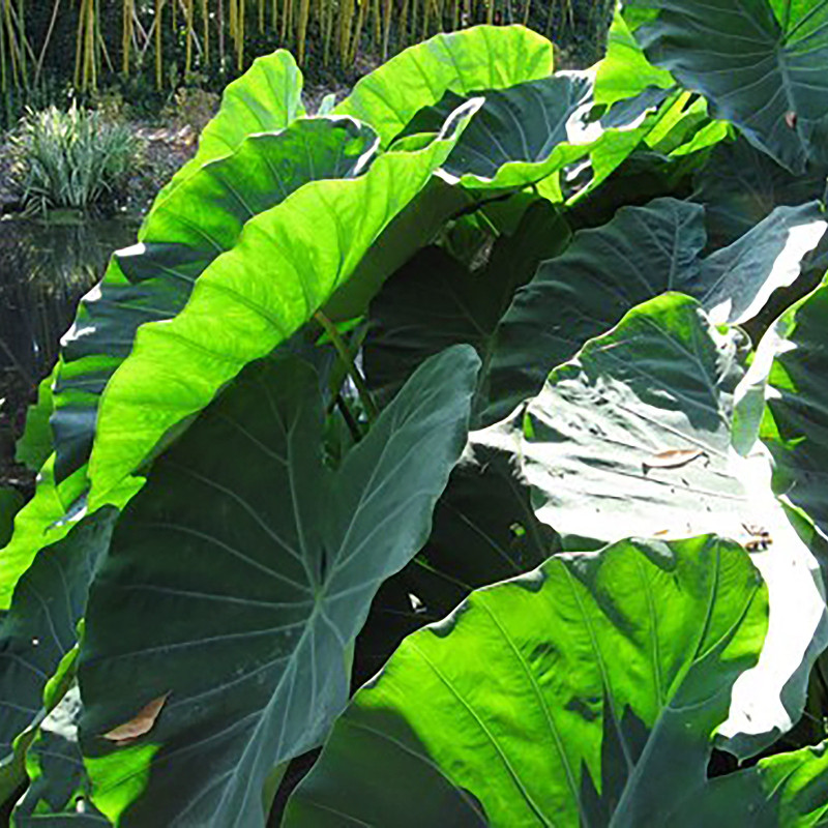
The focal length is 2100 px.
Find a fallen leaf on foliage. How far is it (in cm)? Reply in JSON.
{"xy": [138, 722], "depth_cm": 227.7}
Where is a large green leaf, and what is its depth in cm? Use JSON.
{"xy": [254, 300], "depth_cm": 230.6}
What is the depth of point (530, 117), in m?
2.926
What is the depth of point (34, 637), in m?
2.756
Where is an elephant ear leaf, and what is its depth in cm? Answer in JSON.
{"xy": [248, 111], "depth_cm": 305.2}
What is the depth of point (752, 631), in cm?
185.5
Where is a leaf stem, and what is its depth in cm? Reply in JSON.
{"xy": [349, 365], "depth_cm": 261.2}
